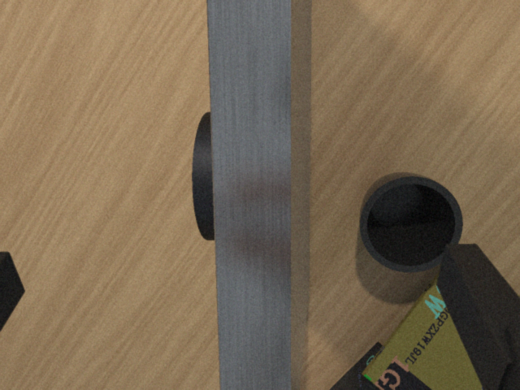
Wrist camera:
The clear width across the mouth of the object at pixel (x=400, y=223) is 0.042 m.
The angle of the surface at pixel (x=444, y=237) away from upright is 4°.
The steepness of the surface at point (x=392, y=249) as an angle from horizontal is 84°.
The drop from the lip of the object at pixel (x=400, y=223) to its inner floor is 0.048 m.
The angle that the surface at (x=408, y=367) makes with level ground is 20°.
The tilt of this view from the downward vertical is 14°.
